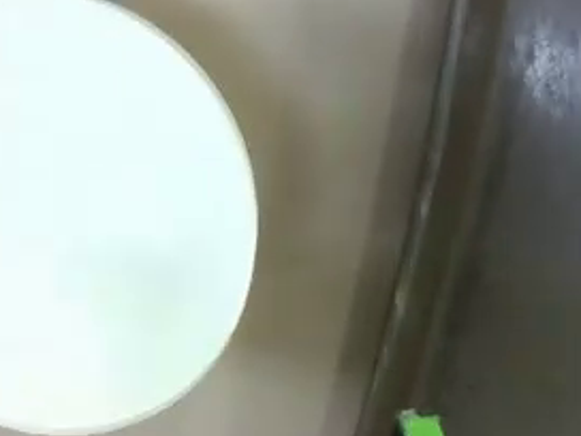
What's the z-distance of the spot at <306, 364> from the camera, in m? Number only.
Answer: 0.237
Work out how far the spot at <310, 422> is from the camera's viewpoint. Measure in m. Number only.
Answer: 0.243
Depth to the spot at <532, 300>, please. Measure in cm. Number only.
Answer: 22.1
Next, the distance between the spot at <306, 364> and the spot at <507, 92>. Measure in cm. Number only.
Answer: 10.1
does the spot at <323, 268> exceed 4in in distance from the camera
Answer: Yes
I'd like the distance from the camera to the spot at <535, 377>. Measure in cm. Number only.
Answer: 22.9
